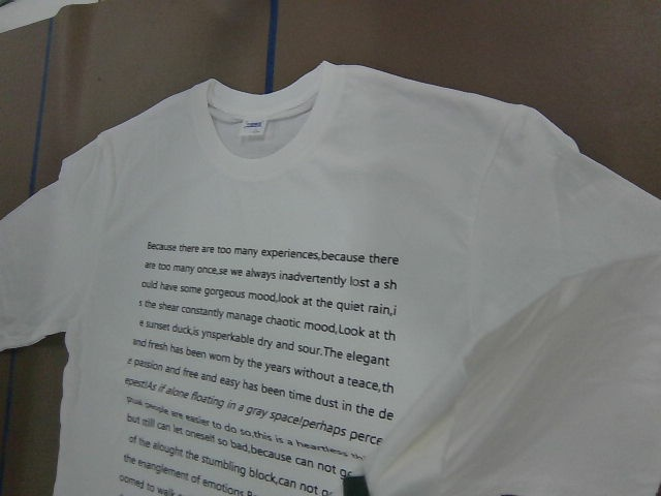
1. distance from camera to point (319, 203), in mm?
Roughly 474 mm.
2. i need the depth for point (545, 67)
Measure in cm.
Roughly 39.7 cm.
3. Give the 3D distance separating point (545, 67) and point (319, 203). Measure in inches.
Roughly 9.1 in.
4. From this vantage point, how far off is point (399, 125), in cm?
Roughly 44.8 cm.
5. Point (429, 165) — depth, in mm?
Roughly 429 mm.
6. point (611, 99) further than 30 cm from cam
Yes.
